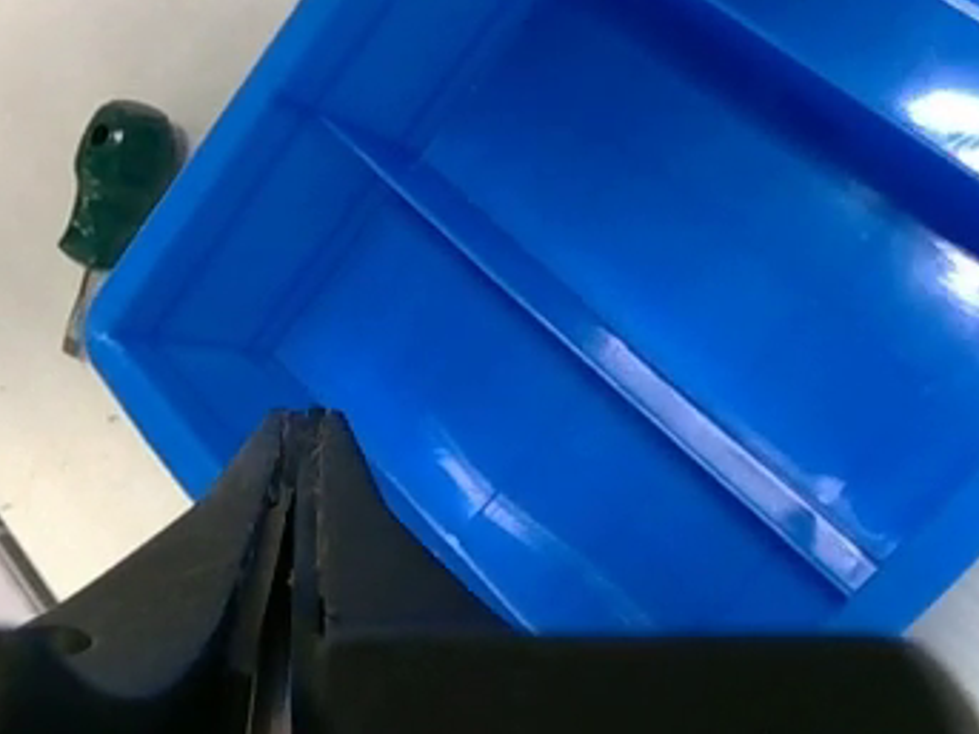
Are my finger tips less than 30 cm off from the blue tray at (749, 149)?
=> Yes.
